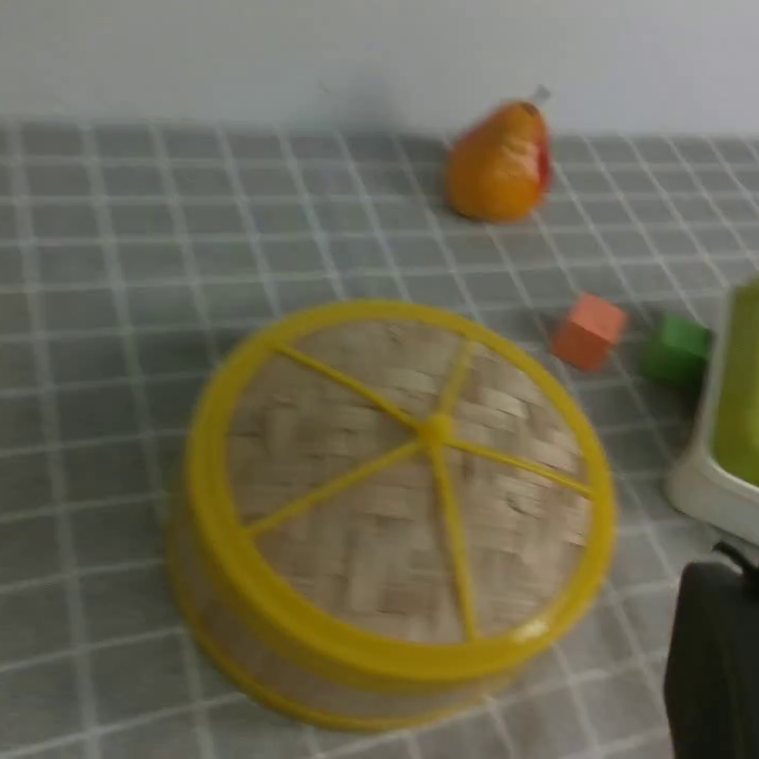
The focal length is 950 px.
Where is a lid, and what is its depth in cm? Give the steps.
Location: (413, 475)
Endpoints: (189, 471), (608, 487)
Size in pixels = √((608 - 189)² + (487 - 471)²) = 419 px
Actual size ≈ 20.5 cm
Depth = focal length · actual size / size in pixels = 950 · 20.5 / 419 = 46.5 cm
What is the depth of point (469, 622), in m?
0.403
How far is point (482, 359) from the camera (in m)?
0.499
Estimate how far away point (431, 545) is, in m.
0.419
